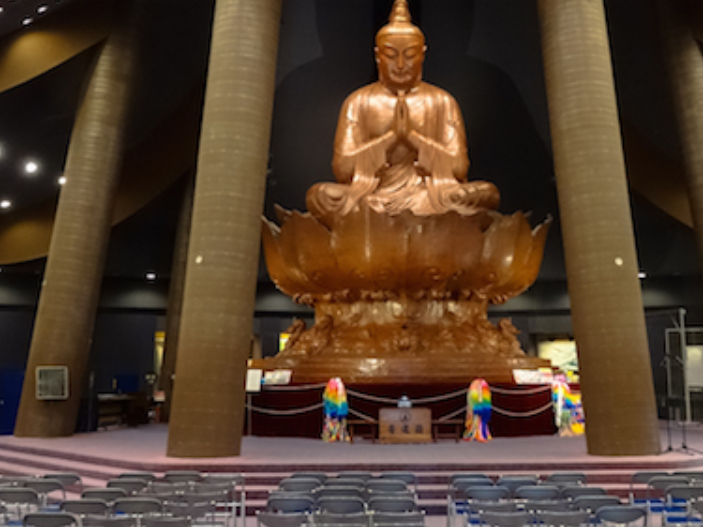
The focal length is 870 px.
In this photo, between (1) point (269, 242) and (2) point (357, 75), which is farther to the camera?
(2) point (357, 75)

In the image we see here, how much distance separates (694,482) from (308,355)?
33.6ft

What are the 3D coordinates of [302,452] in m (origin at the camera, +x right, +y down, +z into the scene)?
(-0.73, 2.89, 13.84)

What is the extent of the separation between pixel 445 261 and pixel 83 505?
11.2 m

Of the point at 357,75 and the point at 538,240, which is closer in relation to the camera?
the point at 538,240

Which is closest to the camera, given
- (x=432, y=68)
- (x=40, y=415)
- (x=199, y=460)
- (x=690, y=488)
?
(x=690, y=488)

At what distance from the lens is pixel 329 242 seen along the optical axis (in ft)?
59.7

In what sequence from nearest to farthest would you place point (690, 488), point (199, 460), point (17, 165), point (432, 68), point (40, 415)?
point (690, 488) → point (199, 460) → point (40, 415) → point (17, 165) → point (432, 68)

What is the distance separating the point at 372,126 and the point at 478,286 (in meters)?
4.17

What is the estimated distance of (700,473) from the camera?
32.1ft

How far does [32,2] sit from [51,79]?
13.8ft

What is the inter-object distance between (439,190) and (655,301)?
11.1 m

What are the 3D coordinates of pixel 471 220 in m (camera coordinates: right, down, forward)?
(2.45, -0.89, 17.69)

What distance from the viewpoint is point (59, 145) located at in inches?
813

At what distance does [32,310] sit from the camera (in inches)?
997

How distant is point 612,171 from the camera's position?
13.1 metres

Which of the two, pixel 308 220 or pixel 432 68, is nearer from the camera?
pixel 308 220

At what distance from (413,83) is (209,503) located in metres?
13.4

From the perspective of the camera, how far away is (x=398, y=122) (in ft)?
62.0

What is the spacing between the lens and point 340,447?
47.3 feet

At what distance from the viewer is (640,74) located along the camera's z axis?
21.2m

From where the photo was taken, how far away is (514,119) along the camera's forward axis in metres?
24.8

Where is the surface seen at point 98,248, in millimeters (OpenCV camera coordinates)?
(-4745, -312, 16738)
